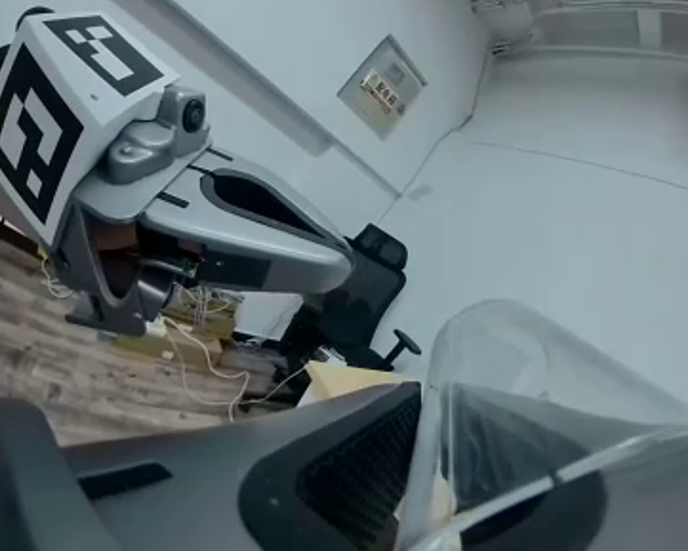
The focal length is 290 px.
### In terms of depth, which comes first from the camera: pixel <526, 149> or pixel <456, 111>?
Pixel <526, 149>

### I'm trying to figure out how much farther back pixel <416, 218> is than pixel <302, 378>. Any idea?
2.2 feet

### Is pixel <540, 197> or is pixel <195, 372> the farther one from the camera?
Pixel <195, 372>

